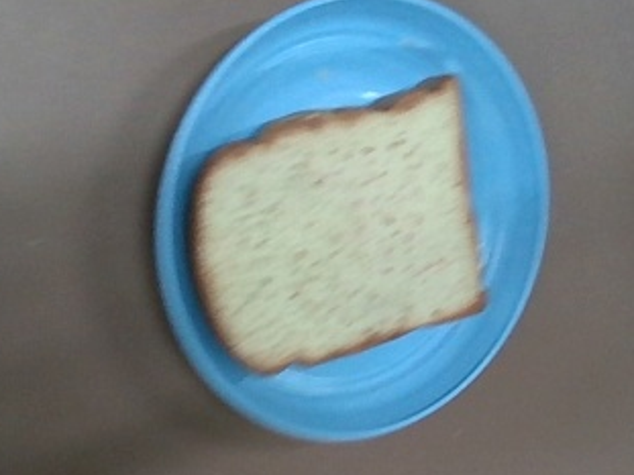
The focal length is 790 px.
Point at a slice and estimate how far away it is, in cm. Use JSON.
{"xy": [333, 221], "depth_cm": 35.4}
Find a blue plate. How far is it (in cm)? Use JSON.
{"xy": [351, 47], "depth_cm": 35.0}
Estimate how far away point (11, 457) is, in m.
0.34
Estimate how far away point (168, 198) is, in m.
0.32
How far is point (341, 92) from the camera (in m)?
0.35
